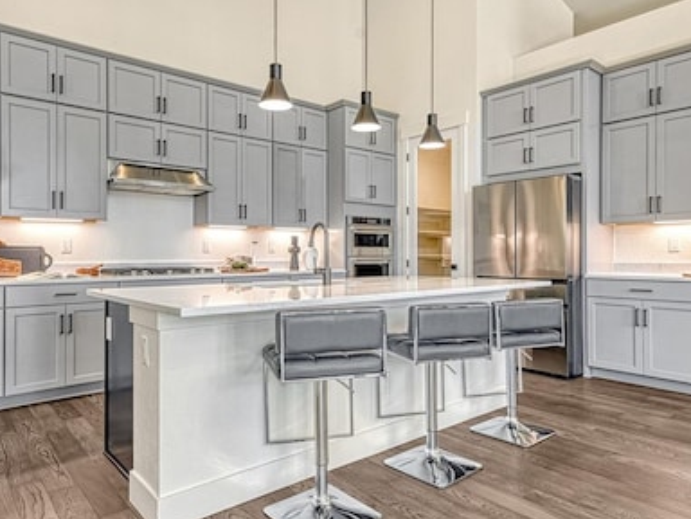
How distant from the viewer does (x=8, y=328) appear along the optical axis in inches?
138

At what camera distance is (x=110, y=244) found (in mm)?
4597

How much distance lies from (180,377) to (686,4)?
5313mm

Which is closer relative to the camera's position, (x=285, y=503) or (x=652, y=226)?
(x=285, y=503)

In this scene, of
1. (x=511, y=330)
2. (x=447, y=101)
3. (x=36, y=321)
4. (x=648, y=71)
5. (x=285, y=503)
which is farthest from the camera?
(x=447, y=101)

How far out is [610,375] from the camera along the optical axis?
4755 millimetres

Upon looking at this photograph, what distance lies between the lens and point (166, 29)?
5.03 m

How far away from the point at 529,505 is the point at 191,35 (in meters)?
4.90

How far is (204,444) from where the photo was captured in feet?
7.31

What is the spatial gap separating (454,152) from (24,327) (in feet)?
13.8

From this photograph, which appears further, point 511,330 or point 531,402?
point 531,402

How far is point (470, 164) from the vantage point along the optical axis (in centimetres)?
548

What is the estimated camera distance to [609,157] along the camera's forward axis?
4953mm

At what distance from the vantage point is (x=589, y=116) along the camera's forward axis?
4837 millimetres

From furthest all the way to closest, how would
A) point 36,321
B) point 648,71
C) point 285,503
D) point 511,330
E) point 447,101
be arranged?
point 447,101
point 648,71
point 36,321
point 511,330
point 285,503

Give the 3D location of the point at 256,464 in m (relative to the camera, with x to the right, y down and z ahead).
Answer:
(-0.40, 0.91, 2.40)

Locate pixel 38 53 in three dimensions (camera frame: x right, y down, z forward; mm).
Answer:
(-2318, -1555, 3850)

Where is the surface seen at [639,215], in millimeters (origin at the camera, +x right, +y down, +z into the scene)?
(2486, -381, 4787)

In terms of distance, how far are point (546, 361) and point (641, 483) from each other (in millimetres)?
2209

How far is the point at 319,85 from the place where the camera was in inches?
249

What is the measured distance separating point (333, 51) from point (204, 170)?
258 centimetres

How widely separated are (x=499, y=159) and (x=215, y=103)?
2.80 metres
